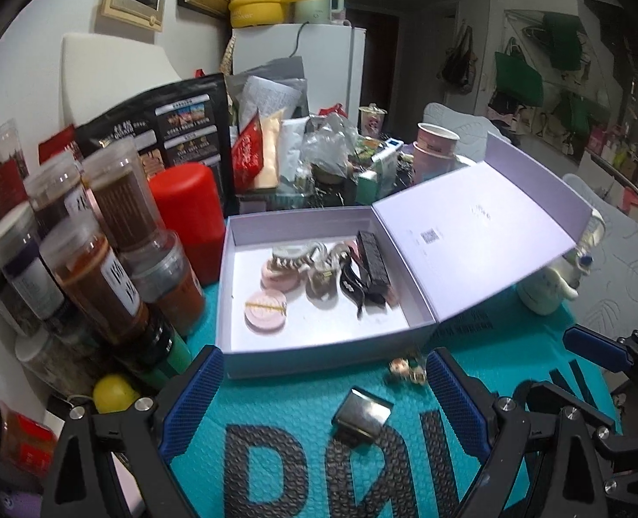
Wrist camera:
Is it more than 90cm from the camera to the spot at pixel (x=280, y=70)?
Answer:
no
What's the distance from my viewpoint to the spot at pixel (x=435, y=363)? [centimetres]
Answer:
Depth: 10cm.
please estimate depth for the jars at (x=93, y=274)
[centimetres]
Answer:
15cm from the camera.
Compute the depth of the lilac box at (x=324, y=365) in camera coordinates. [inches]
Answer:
Close to 11in.
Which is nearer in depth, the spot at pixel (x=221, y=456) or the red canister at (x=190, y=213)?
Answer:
Pretty sure it's the spot at pixel (x=221, y=456).
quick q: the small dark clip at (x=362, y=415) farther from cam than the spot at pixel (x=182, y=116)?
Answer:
no
